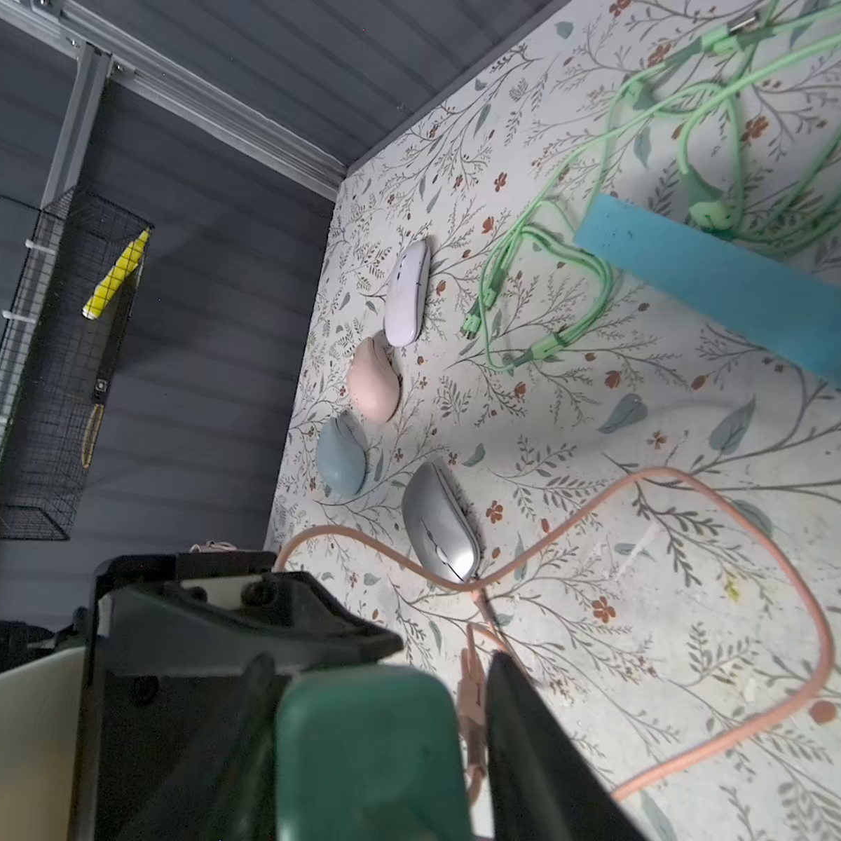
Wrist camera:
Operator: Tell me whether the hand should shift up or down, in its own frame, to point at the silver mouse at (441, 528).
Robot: down
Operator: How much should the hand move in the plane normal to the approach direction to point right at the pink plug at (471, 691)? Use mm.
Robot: right by 62 mm, then down by 247 mm
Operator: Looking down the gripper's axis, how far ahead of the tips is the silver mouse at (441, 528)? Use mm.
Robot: approx. 252 mm
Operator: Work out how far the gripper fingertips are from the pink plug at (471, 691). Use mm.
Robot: approx. 306 mm
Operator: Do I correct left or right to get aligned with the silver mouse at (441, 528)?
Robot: right
